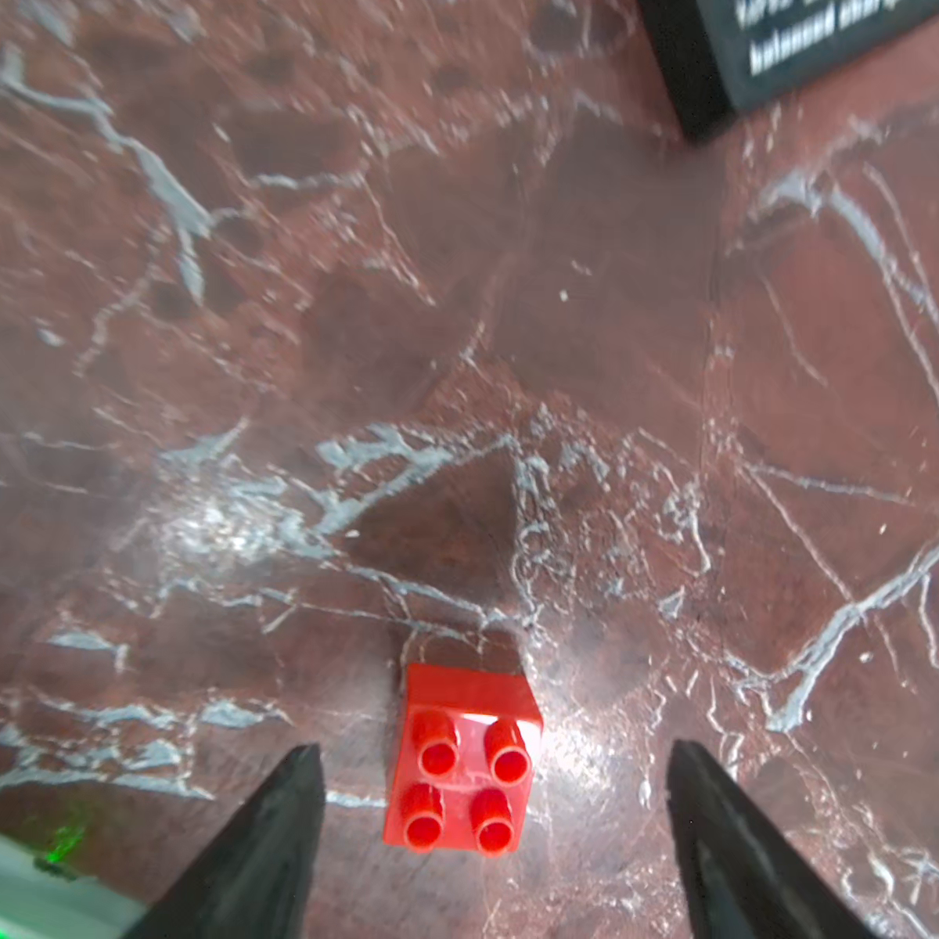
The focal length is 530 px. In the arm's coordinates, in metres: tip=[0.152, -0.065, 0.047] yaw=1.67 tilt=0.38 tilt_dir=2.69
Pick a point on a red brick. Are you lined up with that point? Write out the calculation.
Red brick: pixel (462, 764)
Where the gripper would land: (467, 680)
Error right in the picture ~ -0.002 m
Error up in the picture ~ -0.014 m
Picture right, in the arm's axes = (cos(yaw), sin(yaw)) = (cos(1.67), sin(1.67)) = (-0.099, 0.995)
Picture up, in the arm's axes = (-sin(yaw), cos(yaw)) = (-0.995, -0.099)
Move = error right * picture right + error up * picture up = -0.002 * (-0.099, 0.995) + (-0.014) * (-0.995, -0.099) = (0.014, -0.001) m
Target = tip + move = (0.152, -0.065) + (0.014, -0.001) = (0.166, -0.066) m
Distance to move = sqrt(0.014**2 + (-0.001)**2) = 0.014 m
Lined up (within 0.02 m)? 0.014 < 0.02, so yes
